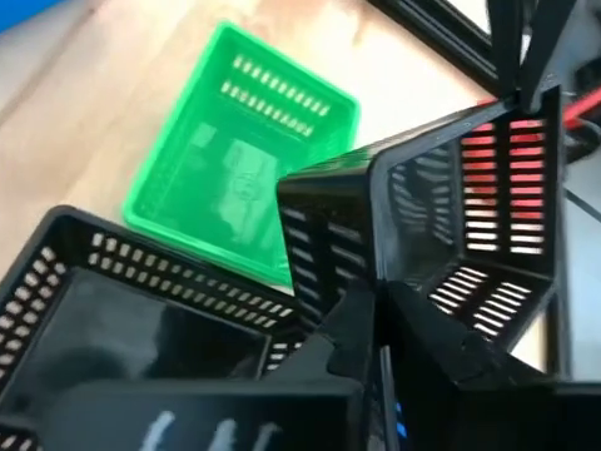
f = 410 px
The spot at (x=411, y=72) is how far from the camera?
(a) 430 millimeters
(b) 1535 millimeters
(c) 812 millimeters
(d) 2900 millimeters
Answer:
(a)
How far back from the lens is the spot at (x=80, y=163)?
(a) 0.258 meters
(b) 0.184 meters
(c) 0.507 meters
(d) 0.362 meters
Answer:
(a)
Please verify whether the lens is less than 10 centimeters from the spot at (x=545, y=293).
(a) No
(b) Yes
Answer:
(a)
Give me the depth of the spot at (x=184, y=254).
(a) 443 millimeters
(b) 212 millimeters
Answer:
(b)
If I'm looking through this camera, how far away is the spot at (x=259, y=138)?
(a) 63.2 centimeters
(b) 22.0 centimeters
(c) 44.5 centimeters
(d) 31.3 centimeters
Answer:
(d)
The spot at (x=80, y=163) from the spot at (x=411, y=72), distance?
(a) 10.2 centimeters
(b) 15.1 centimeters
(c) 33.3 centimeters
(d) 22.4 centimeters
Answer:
(c)
